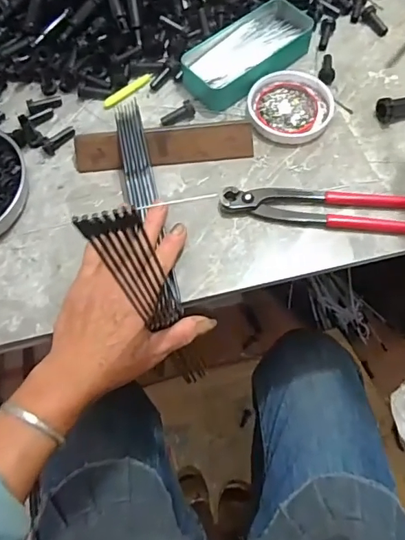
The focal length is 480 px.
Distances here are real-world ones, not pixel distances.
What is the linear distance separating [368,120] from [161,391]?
79.7 cm

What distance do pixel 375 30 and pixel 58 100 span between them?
15.15 inches

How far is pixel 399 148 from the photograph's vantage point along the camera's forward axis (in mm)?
500

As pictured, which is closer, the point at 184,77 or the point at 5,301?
the point at 5,301

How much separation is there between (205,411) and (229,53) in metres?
0.841

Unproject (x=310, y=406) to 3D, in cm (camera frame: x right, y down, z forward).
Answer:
(12.8, 16.2, 59.9)

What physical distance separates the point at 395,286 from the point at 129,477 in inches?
31.12

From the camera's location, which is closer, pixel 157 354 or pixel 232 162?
pixel 157 354

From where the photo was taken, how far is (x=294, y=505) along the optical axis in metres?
0.560

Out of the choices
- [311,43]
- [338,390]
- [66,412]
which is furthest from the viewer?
[338,390]

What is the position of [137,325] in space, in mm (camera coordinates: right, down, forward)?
(-54, 45, 407)

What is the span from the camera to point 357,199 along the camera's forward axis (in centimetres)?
46.6

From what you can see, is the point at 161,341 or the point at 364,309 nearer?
the point at 161,341

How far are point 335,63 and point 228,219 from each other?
0.781 feet

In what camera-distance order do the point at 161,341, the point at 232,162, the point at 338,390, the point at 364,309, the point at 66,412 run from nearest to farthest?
the point at 66,412
the point at 161,341
the point at 232,162
the point at 338,390
the point at 364,309

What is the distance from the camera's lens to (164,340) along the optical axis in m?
0.416

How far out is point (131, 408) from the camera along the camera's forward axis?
633mm

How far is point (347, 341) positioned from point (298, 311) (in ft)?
0.443

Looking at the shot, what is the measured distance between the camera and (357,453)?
1.892 feet

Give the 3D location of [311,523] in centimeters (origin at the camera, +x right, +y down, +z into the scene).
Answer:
(11.3, 26.3, 53.8)

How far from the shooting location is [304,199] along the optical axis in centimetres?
46.6

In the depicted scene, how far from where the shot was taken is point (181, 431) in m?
1.142

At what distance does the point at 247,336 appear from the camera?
1224 mm
